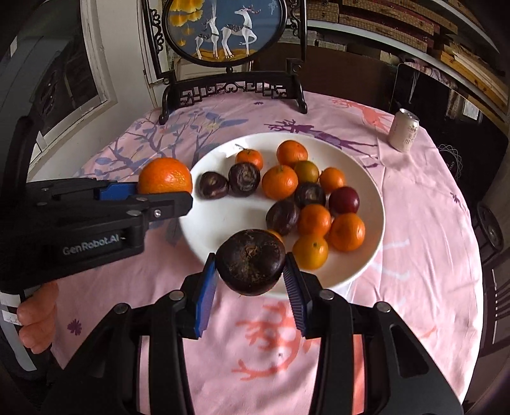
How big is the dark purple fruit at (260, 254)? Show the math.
True size ≈ 4.1 cm
Edge pixels: (226, 284), (279, 238)
Size in the image = √((279 - 226)² + (284 - 238)²) = 70 px
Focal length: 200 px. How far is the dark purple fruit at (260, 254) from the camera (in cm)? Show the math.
Depth = focal length · true size / size in the image = 200 · 4.1 / 70 = 11.7 cm
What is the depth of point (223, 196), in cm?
25.1
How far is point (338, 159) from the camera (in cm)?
27.7
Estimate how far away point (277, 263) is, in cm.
10.7
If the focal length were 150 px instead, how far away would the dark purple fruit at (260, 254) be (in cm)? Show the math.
Depth = focal length · true size / size in the image = 150 · 4.1 / 70 = 8.8 cm
